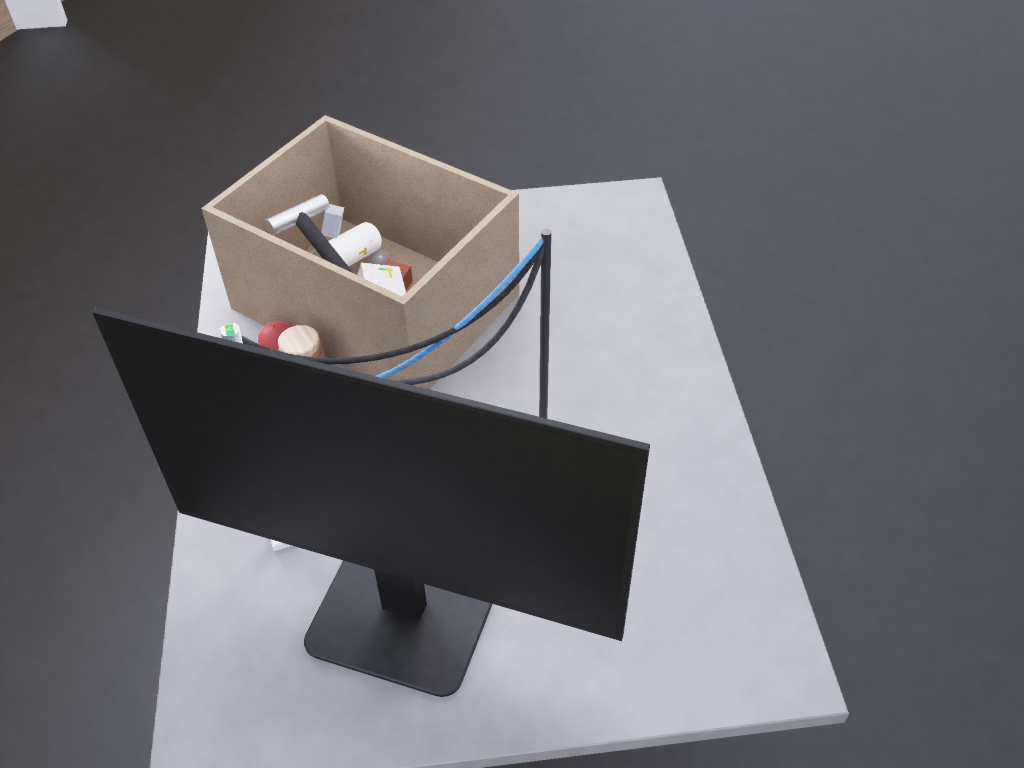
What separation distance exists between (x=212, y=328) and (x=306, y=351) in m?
0.26

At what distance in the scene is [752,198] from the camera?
3.26 m

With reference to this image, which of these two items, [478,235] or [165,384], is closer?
[165,384]

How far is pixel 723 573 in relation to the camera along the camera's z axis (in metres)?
1.46

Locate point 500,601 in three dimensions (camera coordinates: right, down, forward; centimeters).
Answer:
(-1.4, 26.4, 127.3)

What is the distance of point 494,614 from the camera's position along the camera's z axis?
141.8 cm

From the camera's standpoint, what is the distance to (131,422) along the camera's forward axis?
8.820ft

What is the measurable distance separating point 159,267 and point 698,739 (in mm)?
2305

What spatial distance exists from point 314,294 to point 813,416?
151.8 centimetres

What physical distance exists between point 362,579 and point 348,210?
30.51 inches

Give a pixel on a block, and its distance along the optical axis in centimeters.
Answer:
[332,221], 175.2 centimeters

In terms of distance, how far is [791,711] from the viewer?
4.338 feet

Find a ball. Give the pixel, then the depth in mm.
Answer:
(379, 257), 1841 mm

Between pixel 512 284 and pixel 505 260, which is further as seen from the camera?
pixel 505 260

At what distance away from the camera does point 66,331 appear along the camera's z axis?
2909 millimetres

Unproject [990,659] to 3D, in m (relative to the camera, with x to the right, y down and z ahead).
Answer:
(1.015, 0.584, 2.227)

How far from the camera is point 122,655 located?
2.26 meters

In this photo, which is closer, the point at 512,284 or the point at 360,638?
the point at 512,284

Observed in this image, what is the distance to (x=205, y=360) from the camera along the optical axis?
1.10m
